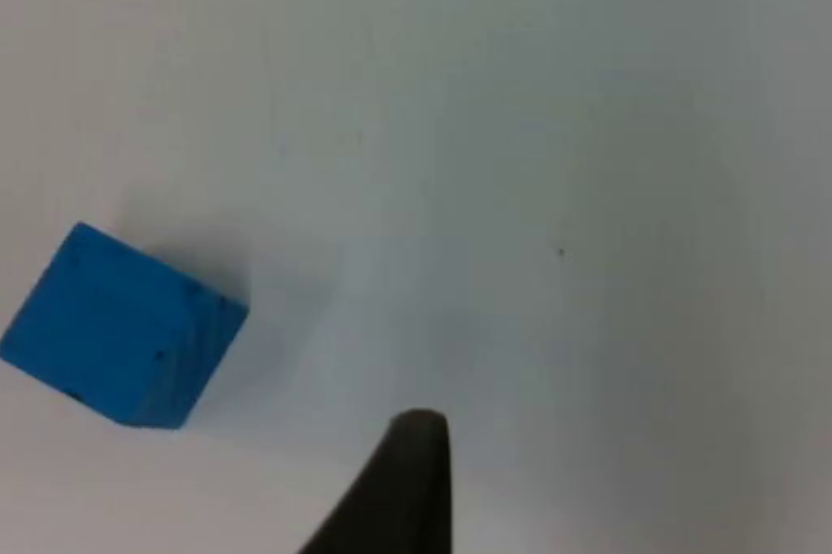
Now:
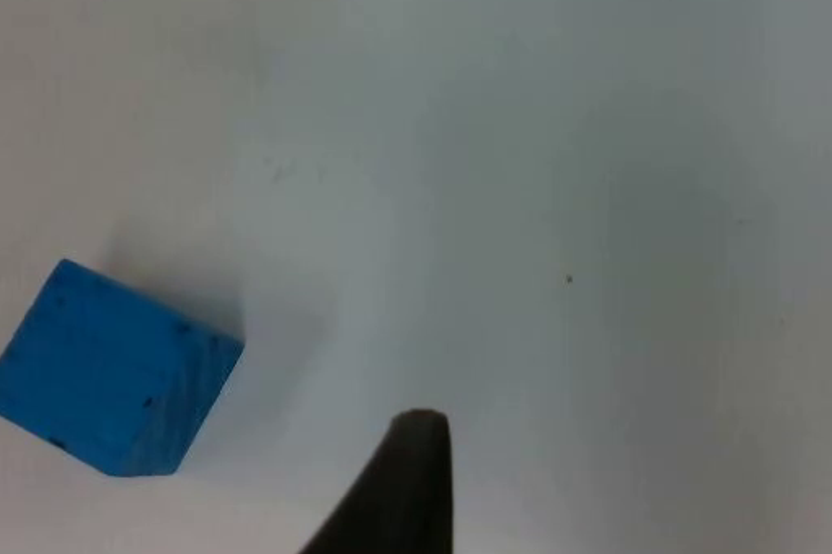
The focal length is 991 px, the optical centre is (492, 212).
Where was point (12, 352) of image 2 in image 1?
[32, 308]
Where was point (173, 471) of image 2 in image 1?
[180, 426]
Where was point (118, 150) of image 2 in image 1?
[132, 126]
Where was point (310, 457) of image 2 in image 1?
[309, 416]
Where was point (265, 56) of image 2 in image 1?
[272, 39]
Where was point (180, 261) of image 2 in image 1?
[189, 231]
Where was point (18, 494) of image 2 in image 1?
[32, 446]
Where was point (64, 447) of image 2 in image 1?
[79, 396]
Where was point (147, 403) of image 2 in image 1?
[158, 357]
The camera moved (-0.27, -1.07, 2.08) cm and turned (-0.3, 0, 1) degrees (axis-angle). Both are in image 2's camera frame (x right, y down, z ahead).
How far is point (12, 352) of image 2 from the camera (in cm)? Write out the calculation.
Match in image 1: (32, 308)
Lens distortion: small
With the camera's turn undone = (32, 308) rotated by (0.3, 0, -1) degrees = (34, 311)
Shift in y = 311 − 352 = -41 px
Pixels from centre = 311 − 212 = 99 px
Depth = (focal length × move down − pixels from centre × move ahead) / shift = (991 × (-1.07) − 99 × 2.08) / (-41) = (-1060.37 − 205.92) / (-41) = -1266.29 / (-41) = 30.9 cm
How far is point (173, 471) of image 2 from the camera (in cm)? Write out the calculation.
Match in image 1: (180, 426)
Lens distortion: small
With the camera's turn undone = (180, 426) rotated by (0.3, 0, -1) degrees = (184, 426)
Shift in y = 426 − 471 = -45 px
Pixels from centre = 426 − 212 = 214 px
Depth = (focal length × move down − pixels from centre × move ahead) / shift = (991 × (-1.07) − 214 × 2.08) / (-45) = (-1060.37 − 445.12) / (-45) = -1505.49 / (-45) = 33.5 cm
